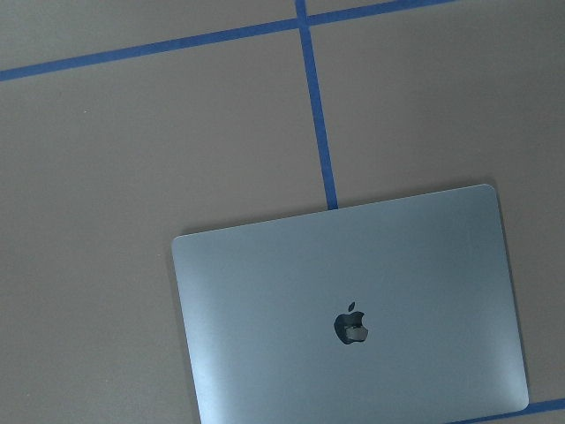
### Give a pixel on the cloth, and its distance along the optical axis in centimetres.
I can't spot any cloth.

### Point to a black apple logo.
column 351, row 323

